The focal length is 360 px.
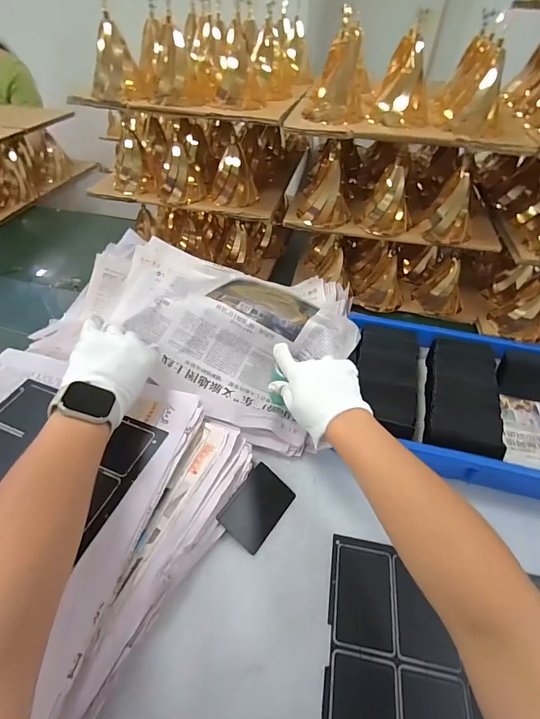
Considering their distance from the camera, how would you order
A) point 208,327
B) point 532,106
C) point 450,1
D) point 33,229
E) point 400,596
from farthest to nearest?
point 450,1
point 33,229
point 532,106
point 208,327
point 400,596

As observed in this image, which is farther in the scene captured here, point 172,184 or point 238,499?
point 172,184

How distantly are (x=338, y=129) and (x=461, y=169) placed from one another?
19.9 cm

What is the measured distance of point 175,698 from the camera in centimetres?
30.8

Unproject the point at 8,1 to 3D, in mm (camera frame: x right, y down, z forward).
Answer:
(-1094, -1501, 1510)

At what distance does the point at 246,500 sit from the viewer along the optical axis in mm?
413

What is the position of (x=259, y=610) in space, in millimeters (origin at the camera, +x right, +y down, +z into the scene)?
(-10, 246, 353)

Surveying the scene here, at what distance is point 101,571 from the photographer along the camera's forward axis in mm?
311

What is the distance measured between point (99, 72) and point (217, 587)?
0.767 m

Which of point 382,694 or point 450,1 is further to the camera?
point 450,1

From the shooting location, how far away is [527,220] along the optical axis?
608 millimetres

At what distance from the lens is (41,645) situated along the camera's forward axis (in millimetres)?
216

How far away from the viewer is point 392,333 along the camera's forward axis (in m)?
0.584

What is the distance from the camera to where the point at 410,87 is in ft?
1.744

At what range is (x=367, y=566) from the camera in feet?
1.245

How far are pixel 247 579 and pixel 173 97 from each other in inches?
27.04

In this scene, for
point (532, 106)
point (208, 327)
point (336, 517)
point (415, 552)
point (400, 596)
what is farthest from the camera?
point (532, 106)

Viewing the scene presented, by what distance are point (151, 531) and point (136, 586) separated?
0.046 meters

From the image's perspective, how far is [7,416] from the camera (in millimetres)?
414

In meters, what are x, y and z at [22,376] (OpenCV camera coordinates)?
(-0.309, 0.021, 0.450)

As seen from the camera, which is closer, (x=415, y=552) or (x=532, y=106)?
(x=415, y=552)

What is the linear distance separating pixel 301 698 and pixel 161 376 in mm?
366
